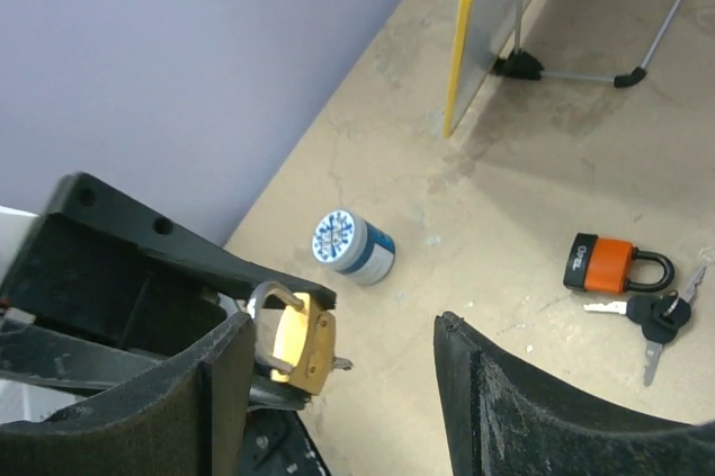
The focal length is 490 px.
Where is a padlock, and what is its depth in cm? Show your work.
Position in the image: (600, 256)
Edges: (615, 293), (625, 242)
Apparent size = sqrt((625 - 615)^2 + (293 - 242)^2) = 52 px
Physical size ≈ 4.0 cm
Depth = focal length * physical size / apparent size = 490 * 4.0 / 52 = 37.7 cm
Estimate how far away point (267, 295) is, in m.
0.196
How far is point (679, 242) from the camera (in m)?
0.365
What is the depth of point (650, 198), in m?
0.389
